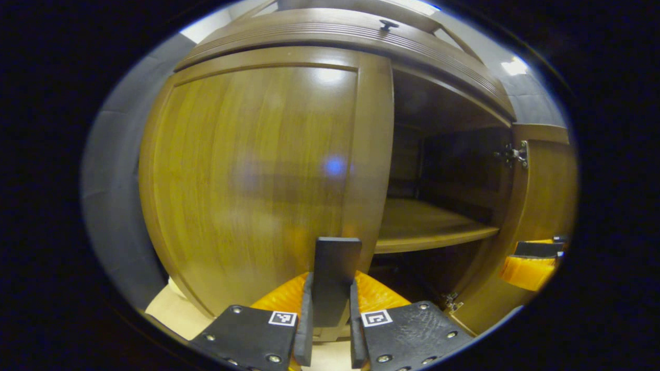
the surface at (407, 182) / the dark upright handle @ (333, 277) distance: 492mm
Euclidean distance the surface at (226, 152) to the surface at (371, 201): 133mm
estimated 3D distance, the surface at (344, 154) to the surface at (462, 250): 375mm
the surface at (226, 152) distance from viewpoint: 120mm
d(the surface at (384, 235), the surface at (291, 126)): 158mm
distance from camera to the dark upright handle @ (333, 277): 106mm
farther one between the surface at (407, 182) and the surface at (384, 235): The surface at (407, 182)
